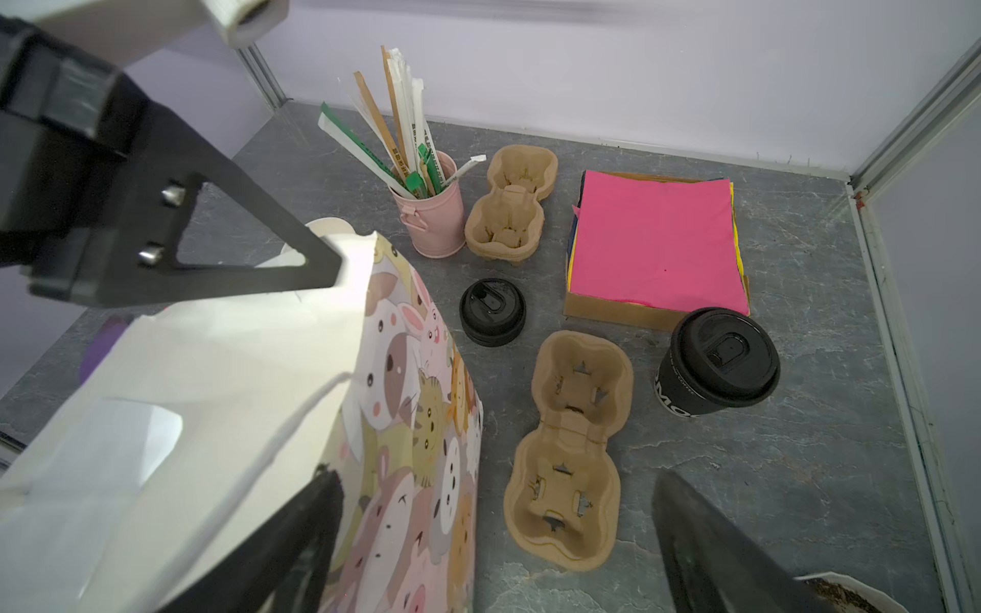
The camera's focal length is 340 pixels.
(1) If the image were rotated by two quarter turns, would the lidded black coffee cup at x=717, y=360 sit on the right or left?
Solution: left
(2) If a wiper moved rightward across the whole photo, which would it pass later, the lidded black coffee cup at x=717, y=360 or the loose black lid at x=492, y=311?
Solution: the lidded black coffee cup
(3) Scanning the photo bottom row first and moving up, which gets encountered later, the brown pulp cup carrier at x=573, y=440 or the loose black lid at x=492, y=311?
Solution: the loose black lid
